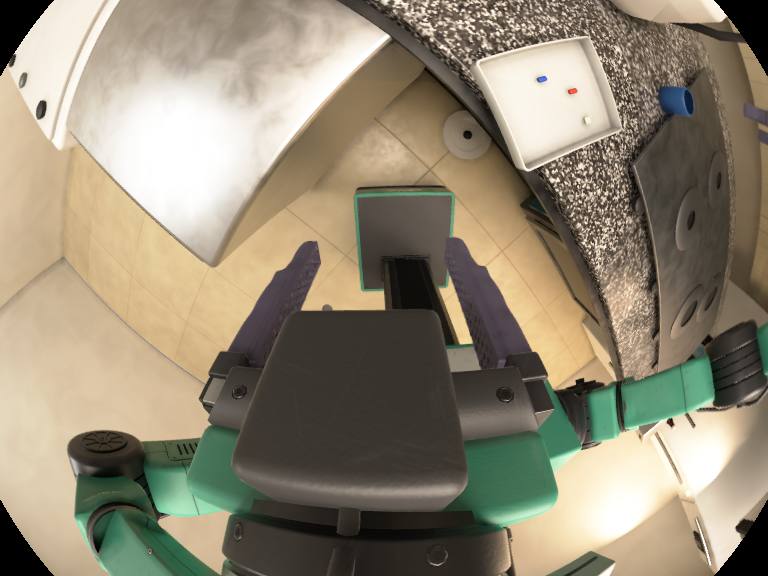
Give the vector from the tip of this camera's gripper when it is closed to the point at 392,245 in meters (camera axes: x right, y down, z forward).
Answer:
(0.036, -0.149, 0.897)

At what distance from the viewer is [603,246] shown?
1.238 ft

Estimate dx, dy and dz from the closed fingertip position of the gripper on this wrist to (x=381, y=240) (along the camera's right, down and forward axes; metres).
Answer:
(-0.009, -0.167, 0.885)

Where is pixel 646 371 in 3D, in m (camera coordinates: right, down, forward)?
(1.054, 0.335, 0.645)

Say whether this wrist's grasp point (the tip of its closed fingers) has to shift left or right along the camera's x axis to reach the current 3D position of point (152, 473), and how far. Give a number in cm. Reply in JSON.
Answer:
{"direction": "left", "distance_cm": 20.5}

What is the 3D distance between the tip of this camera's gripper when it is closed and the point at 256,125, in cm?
32.0

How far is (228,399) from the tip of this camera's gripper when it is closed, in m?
0.129

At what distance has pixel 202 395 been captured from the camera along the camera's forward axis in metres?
0.065

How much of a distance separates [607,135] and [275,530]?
1.631 feet

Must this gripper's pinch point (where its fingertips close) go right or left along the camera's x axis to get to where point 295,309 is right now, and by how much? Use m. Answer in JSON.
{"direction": "left", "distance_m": 0.041}

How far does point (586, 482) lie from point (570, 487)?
14.5 centimetres

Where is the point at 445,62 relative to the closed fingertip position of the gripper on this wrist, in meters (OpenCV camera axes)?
(0.086, -0.284, 0.095)

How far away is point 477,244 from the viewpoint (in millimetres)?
1327

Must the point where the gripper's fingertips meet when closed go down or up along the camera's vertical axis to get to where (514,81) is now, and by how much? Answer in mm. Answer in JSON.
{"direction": "up", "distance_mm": 253}

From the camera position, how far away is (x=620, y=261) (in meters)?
0.394

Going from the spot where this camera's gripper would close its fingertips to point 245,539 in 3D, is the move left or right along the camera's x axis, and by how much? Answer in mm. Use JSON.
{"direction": "left", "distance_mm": 21}

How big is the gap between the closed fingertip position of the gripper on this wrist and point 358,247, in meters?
0.915

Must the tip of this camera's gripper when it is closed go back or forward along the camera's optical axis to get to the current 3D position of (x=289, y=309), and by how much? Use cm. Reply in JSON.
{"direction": "back", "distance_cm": 5.3}

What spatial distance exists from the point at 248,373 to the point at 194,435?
7.944ft

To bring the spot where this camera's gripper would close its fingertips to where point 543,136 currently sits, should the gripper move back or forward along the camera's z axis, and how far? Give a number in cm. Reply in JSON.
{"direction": "forward", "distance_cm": 11.9}
